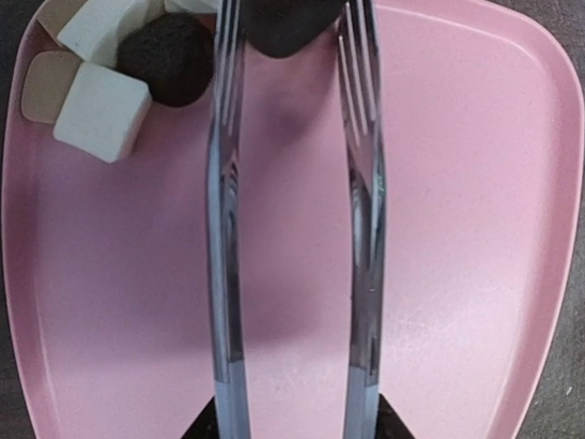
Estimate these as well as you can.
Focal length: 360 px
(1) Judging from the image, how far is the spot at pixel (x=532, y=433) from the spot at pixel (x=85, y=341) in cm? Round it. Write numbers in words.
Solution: twenty-two centimetres
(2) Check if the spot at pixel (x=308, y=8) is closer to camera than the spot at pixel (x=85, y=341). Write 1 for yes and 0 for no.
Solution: 1
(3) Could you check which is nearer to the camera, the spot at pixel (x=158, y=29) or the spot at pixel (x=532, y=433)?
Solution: the spot at pixel (x=158, y=29)
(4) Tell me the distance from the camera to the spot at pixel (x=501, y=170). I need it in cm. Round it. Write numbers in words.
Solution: twelve centimetres
